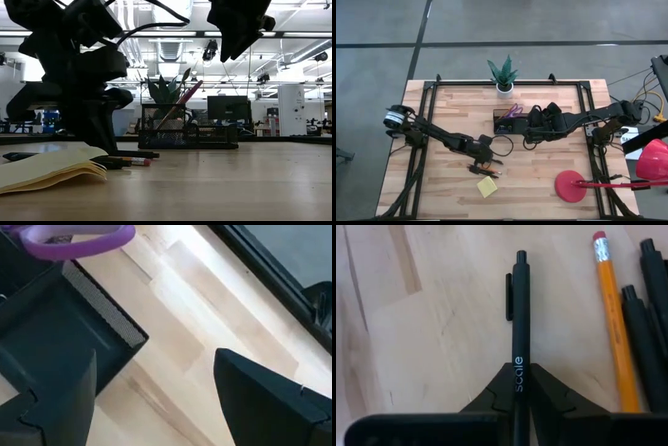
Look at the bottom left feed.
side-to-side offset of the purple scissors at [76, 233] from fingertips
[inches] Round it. left by 2 in
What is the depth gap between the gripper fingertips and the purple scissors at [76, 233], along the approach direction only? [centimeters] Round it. 11 cm
